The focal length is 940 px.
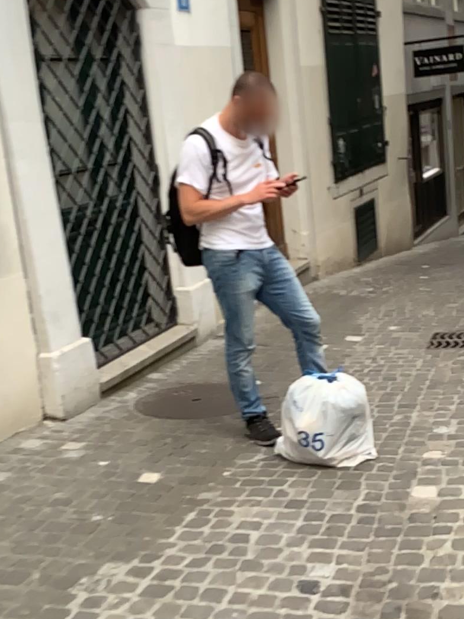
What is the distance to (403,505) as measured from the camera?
3589 mm

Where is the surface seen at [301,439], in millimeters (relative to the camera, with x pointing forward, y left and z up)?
(4118, -303, -567)

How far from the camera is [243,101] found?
427 cm

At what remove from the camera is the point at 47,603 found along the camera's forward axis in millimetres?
3120

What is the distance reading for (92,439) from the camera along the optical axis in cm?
483

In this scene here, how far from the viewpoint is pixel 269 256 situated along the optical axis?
439 centimetres

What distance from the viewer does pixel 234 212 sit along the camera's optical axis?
4283 mm

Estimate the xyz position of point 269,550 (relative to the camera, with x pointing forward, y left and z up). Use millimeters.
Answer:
(3348, -136, -855)

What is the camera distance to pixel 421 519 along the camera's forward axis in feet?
11.3

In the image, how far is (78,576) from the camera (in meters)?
3.29

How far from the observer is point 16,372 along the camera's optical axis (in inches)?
196
